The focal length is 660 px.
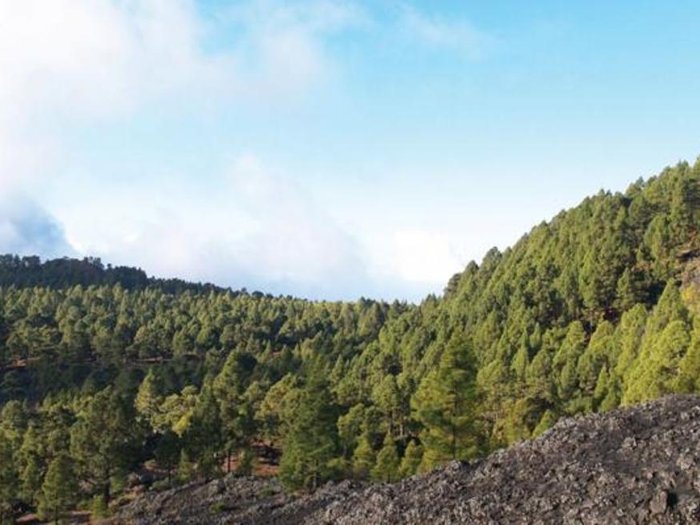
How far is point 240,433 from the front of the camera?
227 feet

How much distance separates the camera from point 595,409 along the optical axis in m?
58.7

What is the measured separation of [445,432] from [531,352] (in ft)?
130

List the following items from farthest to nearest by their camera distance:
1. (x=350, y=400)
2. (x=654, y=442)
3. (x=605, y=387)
(x=350, y=400) > (x=605, y=387) > (x=654, y=442)

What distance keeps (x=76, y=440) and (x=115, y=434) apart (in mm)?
3368

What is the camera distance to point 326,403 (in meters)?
49.2

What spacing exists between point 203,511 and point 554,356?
4217cm

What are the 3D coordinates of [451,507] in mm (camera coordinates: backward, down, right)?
(-25393, 9423, 3884)

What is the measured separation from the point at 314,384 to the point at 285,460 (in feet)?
19.9

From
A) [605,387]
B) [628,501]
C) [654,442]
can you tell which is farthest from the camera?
[605,387]

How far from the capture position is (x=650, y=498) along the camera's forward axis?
68.0 ft

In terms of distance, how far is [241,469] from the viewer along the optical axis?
6187cm

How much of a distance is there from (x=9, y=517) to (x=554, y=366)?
52981 mm

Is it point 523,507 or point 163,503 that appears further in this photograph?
point 163,503

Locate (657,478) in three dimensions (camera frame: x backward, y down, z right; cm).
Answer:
(-2189, 711, 1010)

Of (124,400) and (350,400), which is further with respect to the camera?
(350,400)

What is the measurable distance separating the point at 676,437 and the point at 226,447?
5286 cm

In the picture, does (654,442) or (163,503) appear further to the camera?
(163,503)

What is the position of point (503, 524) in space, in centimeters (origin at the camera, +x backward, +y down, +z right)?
(-2267, 897, 524)

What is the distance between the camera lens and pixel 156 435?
7701 centimetres

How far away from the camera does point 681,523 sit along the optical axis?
19.1 meters

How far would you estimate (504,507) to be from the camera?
23.8 metres

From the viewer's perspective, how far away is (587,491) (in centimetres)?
2285
